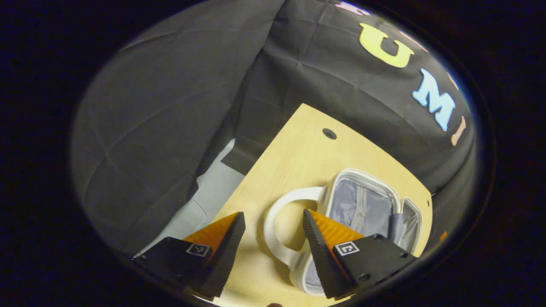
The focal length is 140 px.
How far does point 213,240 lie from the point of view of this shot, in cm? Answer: 7.2 centimetres
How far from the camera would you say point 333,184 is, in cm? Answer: 22.9 centimetres
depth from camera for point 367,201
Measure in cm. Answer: 25.5 centimetres
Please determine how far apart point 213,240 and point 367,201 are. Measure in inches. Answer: 13.1 inches
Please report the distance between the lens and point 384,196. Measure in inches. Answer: 10.3 inches
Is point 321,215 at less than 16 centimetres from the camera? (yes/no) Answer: yes
